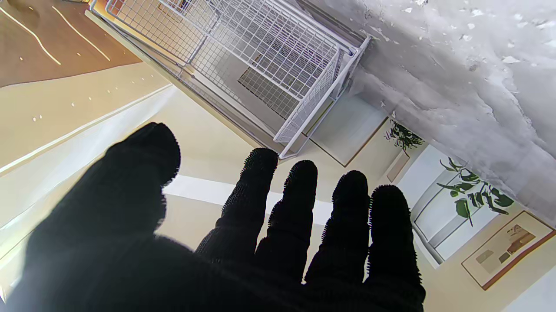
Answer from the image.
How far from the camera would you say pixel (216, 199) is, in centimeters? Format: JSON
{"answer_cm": 55.5}

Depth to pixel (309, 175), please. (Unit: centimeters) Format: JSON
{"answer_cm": 13.5}

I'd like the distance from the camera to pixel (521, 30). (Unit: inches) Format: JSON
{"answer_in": 5.8}

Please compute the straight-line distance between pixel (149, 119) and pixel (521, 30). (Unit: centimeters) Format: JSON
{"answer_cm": 69.6}

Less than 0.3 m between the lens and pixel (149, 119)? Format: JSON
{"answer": false}

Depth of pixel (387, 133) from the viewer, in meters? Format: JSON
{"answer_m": 0.501}

